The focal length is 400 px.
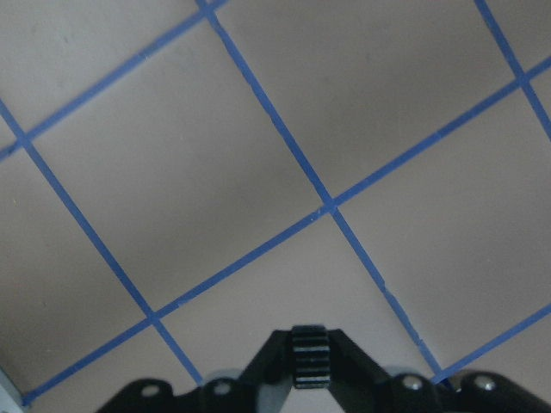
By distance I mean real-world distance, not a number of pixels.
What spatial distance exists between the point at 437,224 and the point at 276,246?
0.179 metres

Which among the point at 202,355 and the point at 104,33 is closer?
the point at 104,33

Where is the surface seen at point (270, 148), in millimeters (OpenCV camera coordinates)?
(-7, -63, 431)

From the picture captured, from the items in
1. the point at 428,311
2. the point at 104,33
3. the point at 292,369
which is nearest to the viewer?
the point at 292,369

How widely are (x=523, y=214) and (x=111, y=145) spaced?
45.5 centimetres

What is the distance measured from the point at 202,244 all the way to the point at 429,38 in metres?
0.325

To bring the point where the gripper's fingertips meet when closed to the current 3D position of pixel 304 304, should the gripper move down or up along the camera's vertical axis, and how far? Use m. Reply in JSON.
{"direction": "down", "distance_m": 0.054}

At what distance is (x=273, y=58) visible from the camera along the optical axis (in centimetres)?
41.8

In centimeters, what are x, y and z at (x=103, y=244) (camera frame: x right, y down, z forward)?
(-19.5, 4.3, 45.0)

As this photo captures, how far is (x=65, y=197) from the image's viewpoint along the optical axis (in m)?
0.442

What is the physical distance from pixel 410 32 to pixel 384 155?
0.419 feet

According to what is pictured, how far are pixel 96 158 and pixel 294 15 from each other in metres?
0.260

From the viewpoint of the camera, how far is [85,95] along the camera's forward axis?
1.400 ft

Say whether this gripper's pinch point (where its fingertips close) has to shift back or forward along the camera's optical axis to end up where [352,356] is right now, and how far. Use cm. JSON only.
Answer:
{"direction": "back", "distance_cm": 3.4}

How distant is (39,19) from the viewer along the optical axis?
416 millimetres

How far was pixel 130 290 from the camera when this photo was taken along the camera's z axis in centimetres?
45.7

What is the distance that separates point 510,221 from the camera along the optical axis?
0.438 m

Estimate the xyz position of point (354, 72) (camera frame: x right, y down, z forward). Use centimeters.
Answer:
(8.0, -14.0, 41.8)

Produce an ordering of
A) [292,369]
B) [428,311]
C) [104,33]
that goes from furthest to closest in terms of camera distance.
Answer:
[428,311] → [104,33] → [292,369]

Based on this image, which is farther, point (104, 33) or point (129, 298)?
point (129, 298)

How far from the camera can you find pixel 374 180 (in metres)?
0.434

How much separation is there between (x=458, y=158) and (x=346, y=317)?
0.701 feet

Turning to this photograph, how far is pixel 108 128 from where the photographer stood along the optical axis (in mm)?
431

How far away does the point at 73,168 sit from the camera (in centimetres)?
43.8

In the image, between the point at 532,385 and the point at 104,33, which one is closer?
the point at 104,33

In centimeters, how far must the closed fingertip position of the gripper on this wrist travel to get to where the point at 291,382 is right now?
5.0

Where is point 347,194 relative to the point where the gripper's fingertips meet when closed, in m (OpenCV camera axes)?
(0.065, -0.070, 0.277)
